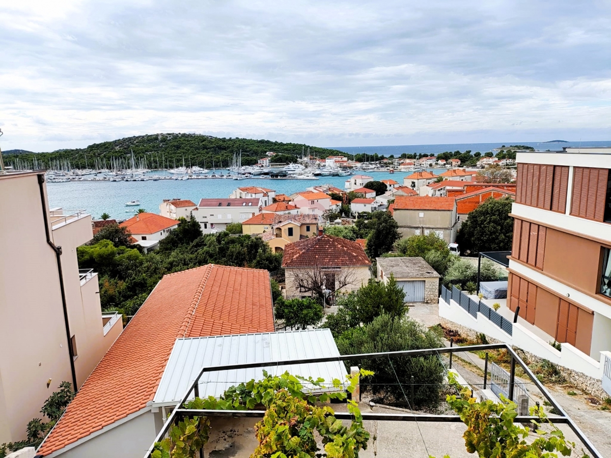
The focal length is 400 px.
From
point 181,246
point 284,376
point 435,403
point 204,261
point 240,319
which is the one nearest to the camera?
point 284,376

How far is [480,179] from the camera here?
210ft

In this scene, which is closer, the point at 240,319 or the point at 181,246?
the point at 240,319

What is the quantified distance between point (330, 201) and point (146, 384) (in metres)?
67.6

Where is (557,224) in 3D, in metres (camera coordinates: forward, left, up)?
(13.53, -8.50, 0.16)

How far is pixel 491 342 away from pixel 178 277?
513 inches

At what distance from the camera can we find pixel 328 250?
26688mm

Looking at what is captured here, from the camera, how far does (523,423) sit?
4.16m

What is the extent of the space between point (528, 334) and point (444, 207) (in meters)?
23.2

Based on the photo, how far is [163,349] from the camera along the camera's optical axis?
944 centimetres

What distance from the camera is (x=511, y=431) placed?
144 inches

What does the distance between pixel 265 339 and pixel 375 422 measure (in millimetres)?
3283

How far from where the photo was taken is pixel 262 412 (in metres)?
4.19

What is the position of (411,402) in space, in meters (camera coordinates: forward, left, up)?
(8.30, -2.19, -3.59)

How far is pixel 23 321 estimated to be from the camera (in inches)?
324

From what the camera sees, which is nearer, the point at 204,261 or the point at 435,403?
the point at 435,403

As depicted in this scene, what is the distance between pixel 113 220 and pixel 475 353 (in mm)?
55859

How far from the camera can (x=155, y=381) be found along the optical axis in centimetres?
782

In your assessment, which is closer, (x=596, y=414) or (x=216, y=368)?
(x=216, y=368)

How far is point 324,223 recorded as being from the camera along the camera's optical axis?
2420 inches

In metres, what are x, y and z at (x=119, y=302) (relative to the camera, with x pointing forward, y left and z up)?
(20.53, 9.54, -3.74)

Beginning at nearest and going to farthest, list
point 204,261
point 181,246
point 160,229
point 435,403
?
1. point 435,403
2. point 204,261
3. point 181,246
4. point 160,229

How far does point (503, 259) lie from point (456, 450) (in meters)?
13.0
